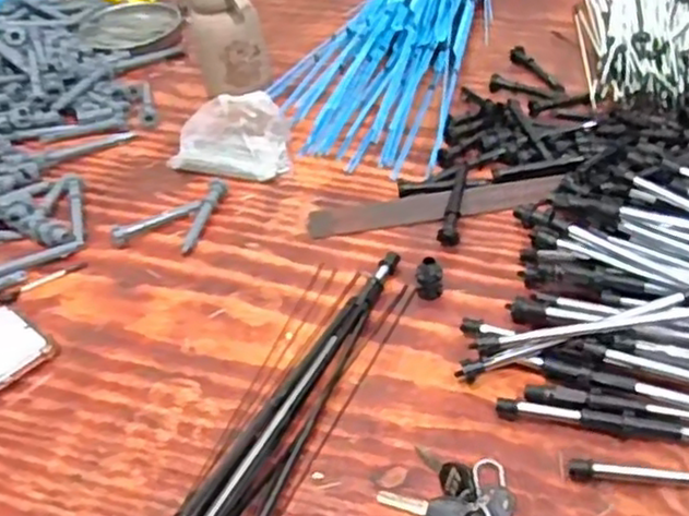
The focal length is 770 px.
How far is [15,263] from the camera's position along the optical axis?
0.761m

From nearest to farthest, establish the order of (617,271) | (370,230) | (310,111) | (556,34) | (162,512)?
(162,512), (617,271), (370,230), (310,111), (556,34)

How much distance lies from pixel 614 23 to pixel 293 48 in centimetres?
40.9

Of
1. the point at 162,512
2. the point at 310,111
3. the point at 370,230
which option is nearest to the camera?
the point at 162,512

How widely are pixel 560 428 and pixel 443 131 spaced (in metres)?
0.367

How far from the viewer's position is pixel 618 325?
0.592 m

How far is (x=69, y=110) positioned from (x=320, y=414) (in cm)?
52.0

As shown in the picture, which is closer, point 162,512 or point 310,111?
point 162,512

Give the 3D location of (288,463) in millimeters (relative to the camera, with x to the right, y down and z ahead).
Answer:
(-39, 152, 570)

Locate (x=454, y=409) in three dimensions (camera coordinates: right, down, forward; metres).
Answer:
(0.086, 0.117, 0.584)

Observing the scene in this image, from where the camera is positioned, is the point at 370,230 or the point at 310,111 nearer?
the point at 370,230

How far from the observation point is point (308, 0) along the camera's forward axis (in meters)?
1.111

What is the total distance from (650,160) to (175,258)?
45.6cm

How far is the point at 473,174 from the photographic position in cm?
77.0

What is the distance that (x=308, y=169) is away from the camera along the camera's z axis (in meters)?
0.817

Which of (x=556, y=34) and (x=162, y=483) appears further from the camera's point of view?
(x=556, y=34)

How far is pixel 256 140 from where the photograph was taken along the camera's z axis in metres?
0.818

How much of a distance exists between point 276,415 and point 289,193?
0.913 ft

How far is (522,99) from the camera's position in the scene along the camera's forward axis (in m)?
0.852

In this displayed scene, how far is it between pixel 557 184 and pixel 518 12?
0.422 metres

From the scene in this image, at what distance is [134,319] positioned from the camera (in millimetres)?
697

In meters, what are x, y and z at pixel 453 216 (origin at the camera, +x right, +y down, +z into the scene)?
(0.104, -0.038, 0.712)

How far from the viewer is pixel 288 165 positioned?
0.816m
